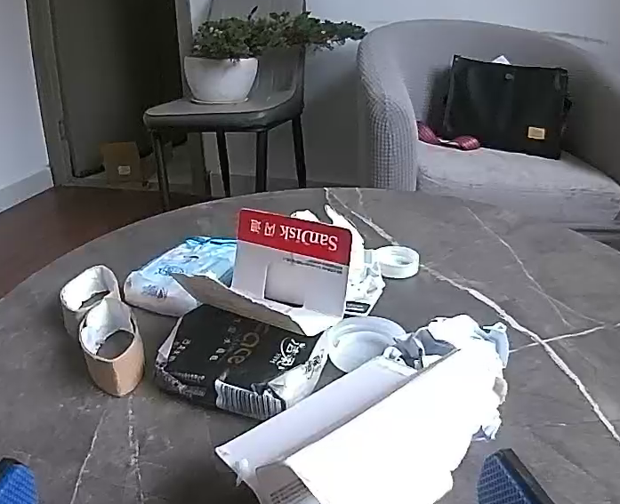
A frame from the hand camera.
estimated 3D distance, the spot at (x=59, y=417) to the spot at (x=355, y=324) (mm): 155
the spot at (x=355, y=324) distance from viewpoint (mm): 281
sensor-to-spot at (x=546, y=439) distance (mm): 213
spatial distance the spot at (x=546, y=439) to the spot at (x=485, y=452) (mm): 31
